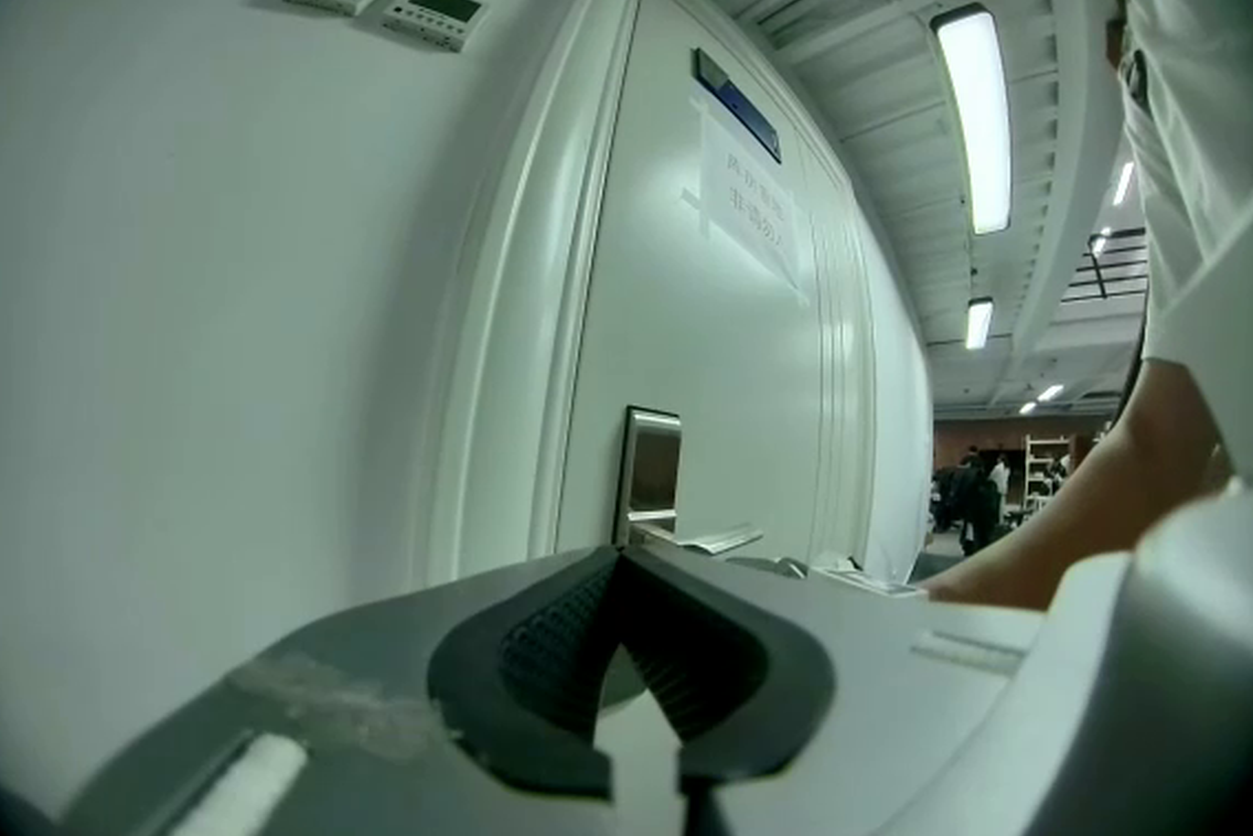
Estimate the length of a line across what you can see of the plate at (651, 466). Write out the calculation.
Actual size ≈ 11.2 cm
Edge pixels: (644, 524), (657, 410)
Apparent size = √((657 − 644)² + (524 − 410)²) = 115 px
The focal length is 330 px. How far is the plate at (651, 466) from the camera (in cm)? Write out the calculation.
Depth = focal length × actual size / apparent size = 330 × 11.2 / 115 = 32.1 cm
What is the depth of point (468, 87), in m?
0.224
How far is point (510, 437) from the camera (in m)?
0.229
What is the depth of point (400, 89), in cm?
19.1
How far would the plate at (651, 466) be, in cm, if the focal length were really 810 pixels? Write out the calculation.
Depth = focal length × actual size / apparent size = 810 × 11.2 / 115 = 78.9 cm
